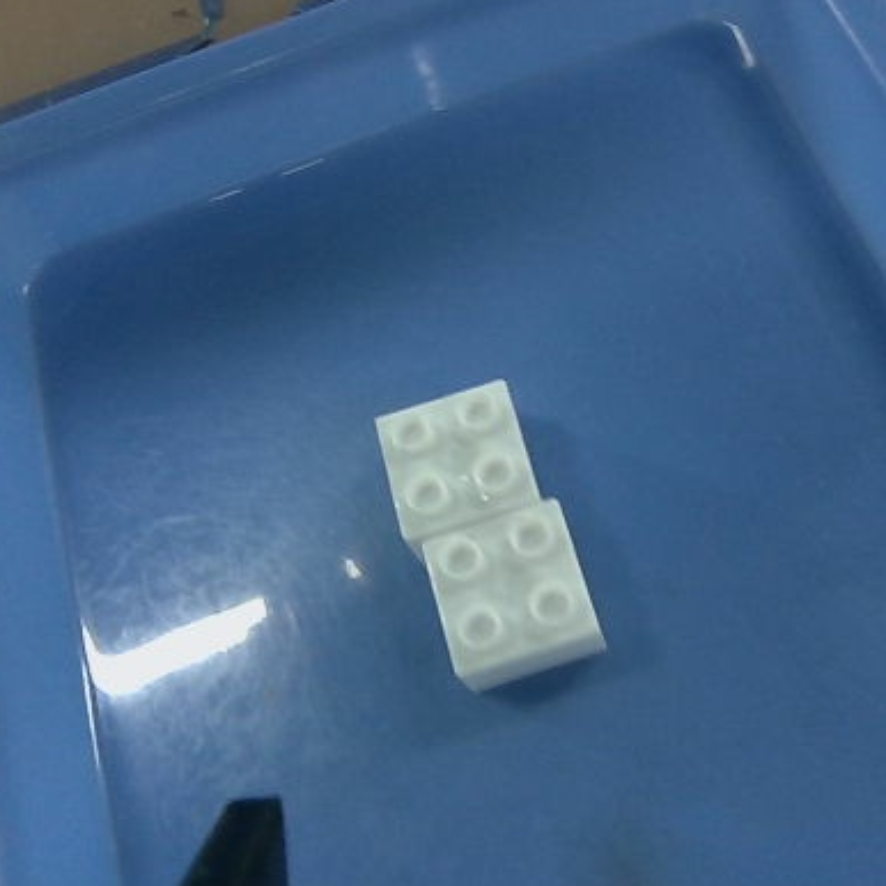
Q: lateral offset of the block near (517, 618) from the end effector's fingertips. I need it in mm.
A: Left: 14 millimetres
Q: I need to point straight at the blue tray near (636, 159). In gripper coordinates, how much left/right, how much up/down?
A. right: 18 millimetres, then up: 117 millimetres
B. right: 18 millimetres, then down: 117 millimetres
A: A.
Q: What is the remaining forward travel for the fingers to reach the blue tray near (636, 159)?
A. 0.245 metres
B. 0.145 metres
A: B.
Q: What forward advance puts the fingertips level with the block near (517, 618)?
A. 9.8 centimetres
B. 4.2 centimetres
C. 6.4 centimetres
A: C.
